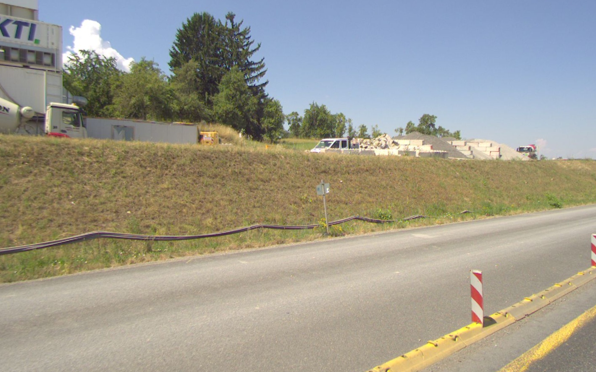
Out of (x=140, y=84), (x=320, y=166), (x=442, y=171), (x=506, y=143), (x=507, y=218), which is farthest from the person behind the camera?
(x=506, y=143)

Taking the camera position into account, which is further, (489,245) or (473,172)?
(473,172)

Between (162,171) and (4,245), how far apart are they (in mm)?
4949

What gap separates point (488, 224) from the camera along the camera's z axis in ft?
42.2

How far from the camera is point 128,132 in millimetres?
29535

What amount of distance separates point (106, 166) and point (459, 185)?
1801 cm

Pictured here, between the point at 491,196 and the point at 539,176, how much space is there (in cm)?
1151

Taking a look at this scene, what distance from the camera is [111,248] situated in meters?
8.61

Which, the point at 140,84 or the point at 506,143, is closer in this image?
the point at 140,84

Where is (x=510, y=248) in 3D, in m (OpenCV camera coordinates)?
(4.32, 1.23, 8.52)

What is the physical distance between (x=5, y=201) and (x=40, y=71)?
20721 millimetres

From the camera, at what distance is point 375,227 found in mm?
11929

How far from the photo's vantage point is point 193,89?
62976mm

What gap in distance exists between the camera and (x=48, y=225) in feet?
30.9

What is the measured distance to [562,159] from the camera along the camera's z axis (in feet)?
139

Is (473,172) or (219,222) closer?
(219,222)

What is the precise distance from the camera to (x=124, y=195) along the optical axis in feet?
36.9

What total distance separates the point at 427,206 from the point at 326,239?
9.49 m

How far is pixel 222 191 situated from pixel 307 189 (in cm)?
362

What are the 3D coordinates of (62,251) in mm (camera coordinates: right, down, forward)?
(-4761, 1268, 8475)

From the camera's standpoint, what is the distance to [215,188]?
13.3 meters

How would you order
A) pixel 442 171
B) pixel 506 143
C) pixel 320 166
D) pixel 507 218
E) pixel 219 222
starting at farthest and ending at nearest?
pixel 506 143
pixel 442 171
pixel 320 166
pixel 507 218
pixel 219 222

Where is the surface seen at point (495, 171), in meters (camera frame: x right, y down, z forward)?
(13.33, -0.94, 28.19)
